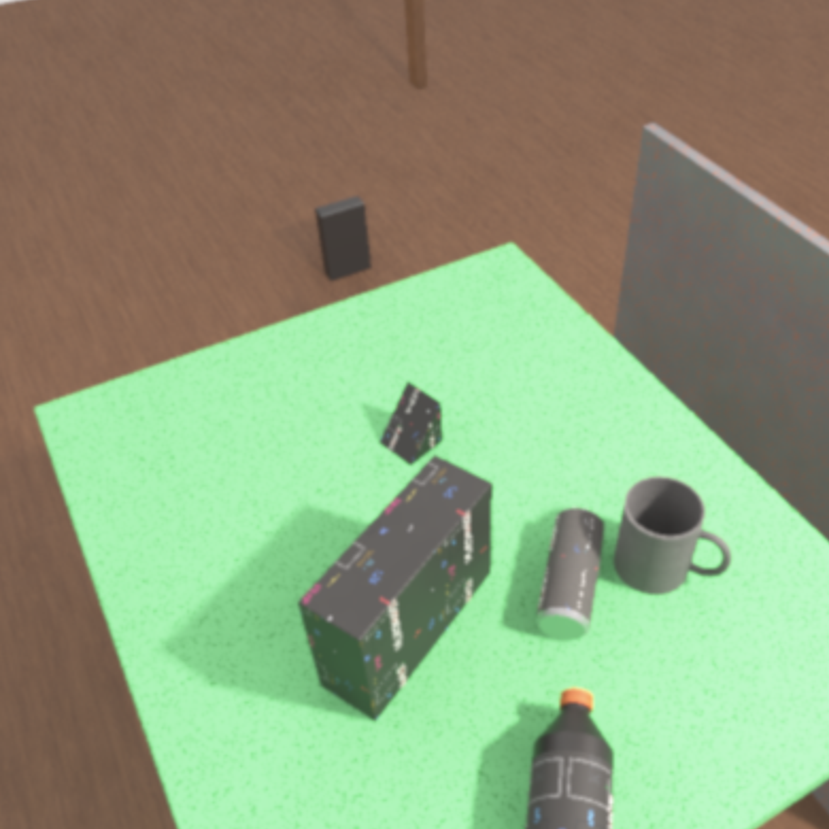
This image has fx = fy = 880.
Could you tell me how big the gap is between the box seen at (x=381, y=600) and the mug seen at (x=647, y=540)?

13.0 centimetres

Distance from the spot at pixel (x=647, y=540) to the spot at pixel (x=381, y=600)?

27.2 centimetres

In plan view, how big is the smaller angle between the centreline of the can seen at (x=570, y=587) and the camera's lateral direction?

75 deg

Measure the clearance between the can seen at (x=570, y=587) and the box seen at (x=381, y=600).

5.6 centimetres

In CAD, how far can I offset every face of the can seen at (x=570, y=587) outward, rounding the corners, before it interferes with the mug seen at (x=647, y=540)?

1.4 centimetres

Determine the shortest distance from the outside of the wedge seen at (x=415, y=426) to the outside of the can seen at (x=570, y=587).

18.6 centimetres

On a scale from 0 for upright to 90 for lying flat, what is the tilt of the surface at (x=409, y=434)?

40 deg

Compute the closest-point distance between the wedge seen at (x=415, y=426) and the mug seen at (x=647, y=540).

24.7 centimetres

